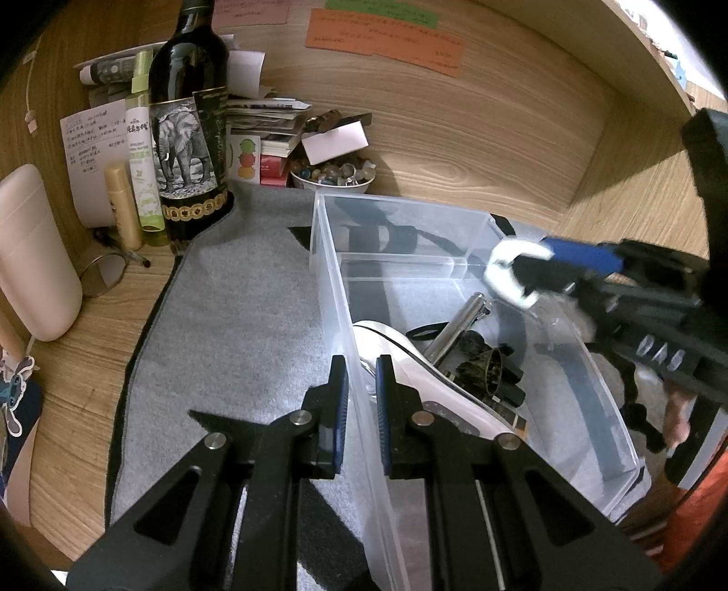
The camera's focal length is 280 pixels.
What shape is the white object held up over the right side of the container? Rounded, like a ring.
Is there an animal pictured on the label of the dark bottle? Yes, the label shows an elephant.
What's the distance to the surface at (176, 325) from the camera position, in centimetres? 17.9
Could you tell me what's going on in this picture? Black gripper jaws are in front of a clear plastic container holding assorted objects, on a desk with a grey mat, a bottle and piles of papers.
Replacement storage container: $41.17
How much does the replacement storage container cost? The replacement storage container costs $41.17.
